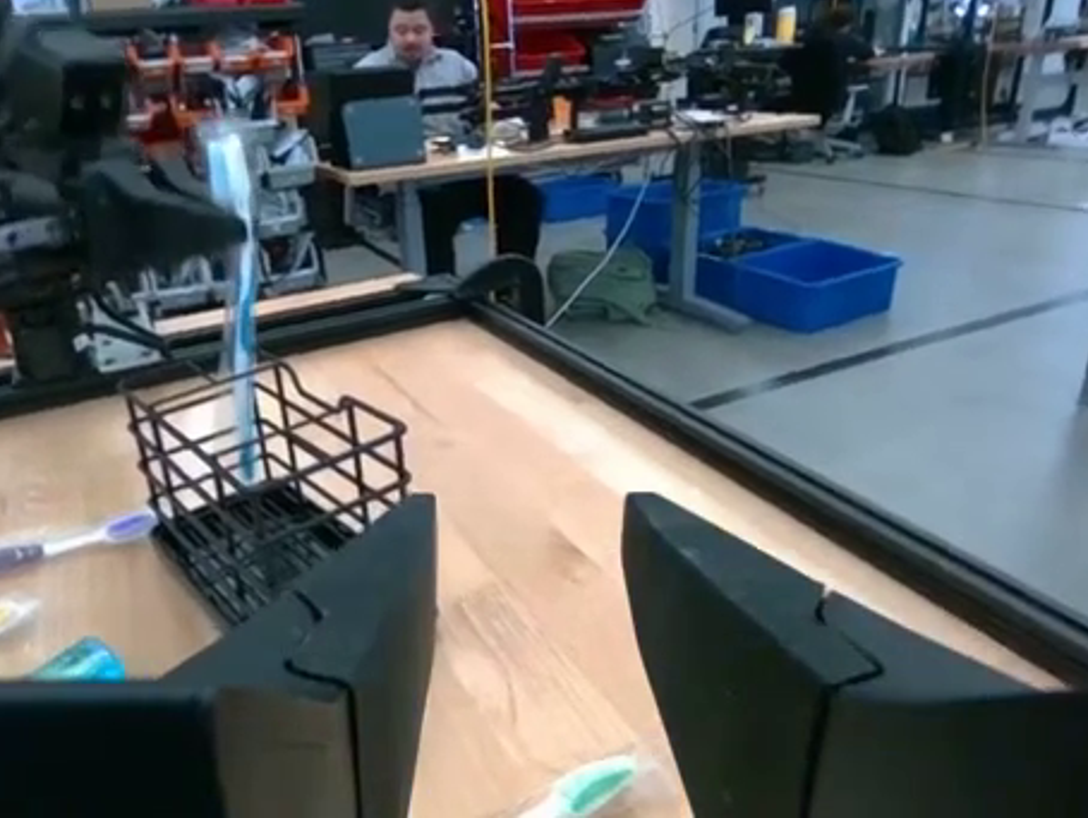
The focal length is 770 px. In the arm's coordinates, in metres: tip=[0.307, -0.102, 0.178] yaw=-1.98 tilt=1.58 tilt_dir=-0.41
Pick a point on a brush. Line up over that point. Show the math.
Brush: at (236, 291)
Going straight down, the gripper lands: below the picture
Offset right in the picture: about -0.118 m
Offset up in the picture: about 0.272 m
Picture right, in the arm's axes = (cos(yaw), sin(yaw)) = (cos(-1.98), sin(-1.98)) = (-0.398, -0.917)
Picture up, in the arm's axes = (-sin(yaw), cos(yaw)) = (0.917, -0.398)
Move = offset right * picture right + offset up * picture up = -0.118 * (-0.398, -0.917) + 0.272 * (0.917, -0.398) = (0.296, 0.000) m
New position = tip + move = (0.307, -0.102) + (0.296, 0.000) = (0.603, -0.102) m
Distance to move = sqrt(0.296^2 + 0.000^2) = 0.296 m
Lined up to begin with (within 0.02 m)? 0.296 >= 0.02, so no
